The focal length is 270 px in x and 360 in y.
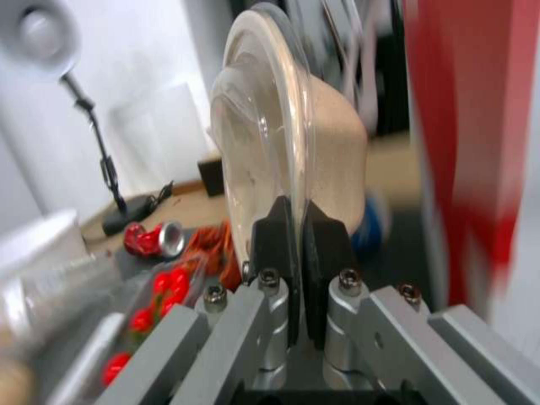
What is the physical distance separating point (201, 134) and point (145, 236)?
310 millimetres

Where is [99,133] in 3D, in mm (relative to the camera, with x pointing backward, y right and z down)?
(-797, -505, -155)

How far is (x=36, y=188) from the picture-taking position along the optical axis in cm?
116.7

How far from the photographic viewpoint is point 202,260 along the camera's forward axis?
474 millimetres

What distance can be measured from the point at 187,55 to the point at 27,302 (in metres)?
0.56

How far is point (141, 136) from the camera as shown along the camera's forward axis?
2.971ft

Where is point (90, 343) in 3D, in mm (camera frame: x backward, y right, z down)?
(-390, -260, 151)

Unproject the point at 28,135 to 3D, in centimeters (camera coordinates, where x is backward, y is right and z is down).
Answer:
(-109.7, -97.9, -20.7)

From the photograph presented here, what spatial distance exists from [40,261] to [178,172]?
0.44 m

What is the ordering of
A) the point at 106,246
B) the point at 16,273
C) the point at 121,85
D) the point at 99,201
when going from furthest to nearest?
1. the point at 99,201
2. the point at 121,85
3. the point at 106,246
4. the point at 16,273

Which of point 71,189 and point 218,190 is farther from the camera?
point 71,189

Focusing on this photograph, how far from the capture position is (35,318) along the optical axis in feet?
1.41

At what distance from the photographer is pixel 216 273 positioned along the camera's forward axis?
44.9cm

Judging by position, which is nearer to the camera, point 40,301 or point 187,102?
point 40,301

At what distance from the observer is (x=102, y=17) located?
817 millimetres

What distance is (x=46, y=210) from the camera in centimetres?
118.9

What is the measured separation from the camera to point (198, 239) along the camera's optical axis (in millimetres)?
528

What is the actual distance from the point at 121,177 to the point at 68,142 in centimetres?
24.8

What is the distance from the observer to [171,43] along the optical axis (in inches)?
30.04

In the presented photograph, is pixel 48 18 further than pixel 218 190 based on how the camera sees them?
No

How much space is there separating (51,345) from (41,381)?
0.07 meters

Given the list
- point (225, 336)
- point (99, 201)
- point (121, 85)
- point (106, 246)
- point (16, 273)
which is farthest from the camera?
point (99, 201)

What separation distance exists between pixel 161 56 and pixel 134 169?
1.077 ft
